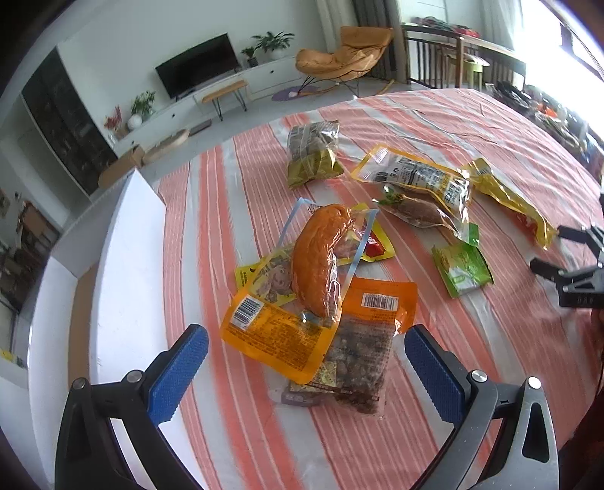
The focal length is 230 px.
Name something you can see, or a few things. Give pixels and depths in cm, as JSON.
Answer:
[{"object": "white box", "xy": [125, 264], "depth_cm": 18.2}, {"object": "orange sausage pouch", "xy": [298, 297], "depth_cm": 18.9}, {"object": "dark nut packet", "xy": [359, 362], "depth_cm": 15.7}]

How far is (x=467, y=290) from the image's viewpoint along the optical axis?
0.567 ft

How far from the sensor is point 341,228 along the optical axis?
209 mm

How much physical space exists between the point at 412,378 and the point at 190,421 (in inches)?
7.93

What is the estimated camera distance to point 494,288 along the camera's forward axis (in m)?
0.168

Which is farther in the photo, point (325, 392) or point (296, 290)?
point (296, 290)

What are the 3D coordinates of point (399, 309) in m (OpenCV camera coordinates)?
(0.081, 0.044, 0.185)

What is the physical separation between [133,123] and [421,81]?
310.2 cm

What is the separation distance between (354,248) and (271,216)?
0.120m

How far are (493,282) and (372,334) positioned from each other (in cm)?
13.1

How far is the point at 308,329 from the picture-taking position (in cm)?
17.3

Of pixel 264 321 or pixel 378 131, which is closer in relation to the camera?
pixel 264 321

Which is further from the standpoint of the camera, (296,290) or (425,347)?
(296,290)

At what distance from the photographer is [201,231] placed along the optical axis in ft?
0.965

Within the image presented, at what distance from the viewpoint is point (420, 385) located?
147mm

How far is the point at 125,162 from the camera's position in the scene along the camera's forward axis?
1771 mm

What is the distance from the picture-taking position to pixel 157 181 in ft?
1.412

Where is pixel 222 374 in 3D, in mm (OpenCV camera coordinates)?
(-75, 106, 184)
